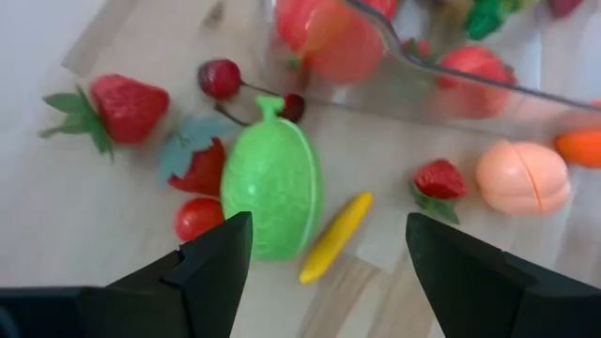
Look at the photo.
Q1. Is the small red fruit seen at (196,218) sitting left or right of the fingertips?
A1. left

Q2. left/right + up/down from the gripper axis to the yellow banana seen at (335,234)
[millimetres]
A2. right 9 mm and down 41 mm

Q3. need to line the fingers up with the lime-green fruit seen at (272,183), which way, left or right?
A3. left

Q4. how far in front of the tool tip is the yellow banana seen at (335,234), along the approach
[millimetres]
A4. 60 mm

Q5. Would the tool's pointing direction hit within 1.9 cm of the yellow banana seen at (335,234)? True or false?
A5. false

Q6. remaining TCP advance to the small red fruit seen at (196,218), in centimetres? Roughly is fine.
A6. 3 cm

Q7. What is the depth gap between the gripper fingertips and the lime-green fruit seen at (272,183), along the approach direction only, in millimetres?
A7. 30 mm

